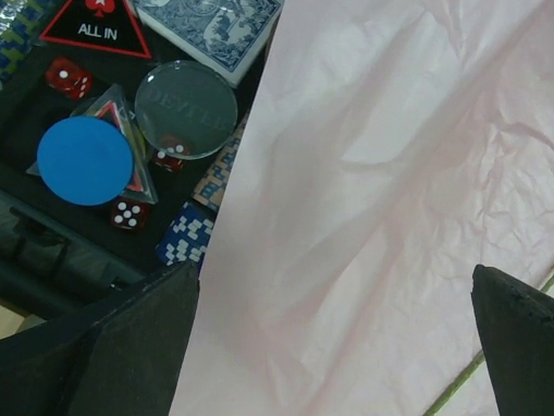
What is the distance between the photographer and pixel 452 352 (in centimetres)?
36.4

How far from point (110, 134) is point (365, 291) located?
0.606 feet

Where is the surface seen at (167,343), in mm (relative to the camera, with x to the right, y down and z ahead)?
(-28, 35, 127)

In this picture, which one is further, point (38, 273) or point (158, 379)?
point (38, 273)

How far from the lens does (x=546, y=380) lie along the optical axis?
88 millimetres

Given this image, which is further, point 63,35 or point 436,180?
point 436,180

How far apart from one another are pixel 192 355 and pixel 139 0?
202 mm

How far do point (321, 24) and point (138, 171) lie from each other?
0.142 metres

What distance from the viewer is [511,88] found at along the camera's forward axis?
373mm

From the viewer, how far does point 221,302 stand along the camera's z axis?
221 millimetres

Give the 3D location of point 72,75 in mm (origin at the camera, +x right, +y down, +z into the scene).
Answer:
(-113, -74, 282)

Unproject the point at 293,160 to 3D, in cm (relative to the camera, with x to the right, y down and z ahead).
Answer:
(0.8, -2.1, 21.3)

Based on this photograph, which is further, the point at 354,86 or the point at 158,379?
the point at 354,86

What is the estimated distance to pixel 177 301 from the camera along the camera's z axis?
135mm

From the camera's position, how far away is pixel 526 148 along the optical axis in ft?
1.223

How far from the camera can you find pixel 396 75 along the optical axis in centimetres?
21.5

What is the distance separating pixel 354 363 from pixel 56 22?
0.286 m

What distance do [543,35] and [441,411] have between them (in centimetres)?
33.1

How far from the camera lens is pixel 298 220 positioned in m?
0.232

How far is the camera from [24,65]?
28.2 centimetres

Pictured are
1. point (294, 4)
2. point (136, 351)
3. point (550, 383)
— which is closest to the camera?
point (550, 383)

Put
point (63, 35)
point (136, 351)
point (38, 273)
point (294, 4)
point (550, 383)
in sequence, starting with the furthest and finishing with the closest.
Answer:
point (38, 273) > point (63, 35) > point (294, 4) > point (136, 351) > point (550, 383)

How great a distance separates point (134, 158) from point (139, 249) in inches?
2.08
